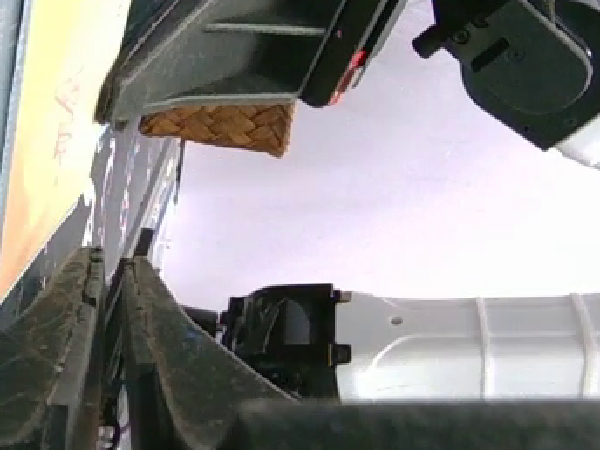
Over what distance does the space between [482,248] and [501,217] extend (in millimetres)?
39

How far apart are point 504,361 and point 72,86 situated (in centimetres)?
37.7

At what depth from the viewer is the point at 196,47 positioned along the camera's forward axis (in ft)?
0.66

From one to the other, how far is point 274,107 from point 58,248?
0.16 meters

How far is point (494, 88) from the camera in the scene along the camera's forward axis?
0.32 m

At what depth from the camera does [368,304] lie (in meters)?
0.51

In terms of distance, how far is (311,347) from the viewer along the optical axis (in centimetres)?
48.9

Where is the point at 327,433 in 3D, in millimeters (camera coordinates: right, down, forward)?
(1, 10, 37)

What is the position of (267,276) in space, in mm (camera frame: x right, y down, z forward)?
(-37, 55, 833)

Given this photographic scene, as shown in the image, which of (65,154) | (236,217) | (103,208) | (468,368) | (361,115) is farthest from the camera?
(236,217)

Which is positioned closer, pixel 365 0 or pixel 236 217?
pixel 365 0

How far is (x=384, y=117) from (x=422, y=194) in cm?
9.1

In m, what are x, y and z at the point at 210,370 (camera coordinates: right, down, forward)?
(-0.010, 0.017, 0.087)

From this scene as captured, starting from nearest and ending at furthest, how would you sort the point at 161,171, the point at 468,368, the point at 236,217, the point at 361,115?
the point at 468,368 < the point at 161,171 < the point at 361,115 < the point at 236,217

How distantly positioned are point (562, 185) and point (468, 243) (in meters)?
0.10

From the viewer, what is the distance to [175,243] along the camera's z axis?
814 mm

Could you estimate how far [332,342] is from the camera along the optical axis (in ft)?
1.61

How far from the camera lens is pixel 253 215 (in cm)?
79.4

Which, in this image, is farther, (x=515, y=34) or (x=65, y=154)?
(x=515, y=34)

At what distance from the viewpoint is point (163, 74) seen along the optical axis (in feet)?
0.63

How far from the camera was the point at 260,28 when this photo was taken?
21.4 centimetres

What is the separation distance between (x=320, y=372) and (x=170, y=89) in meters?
0.31

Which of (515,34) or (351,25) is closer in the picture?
(351,25)
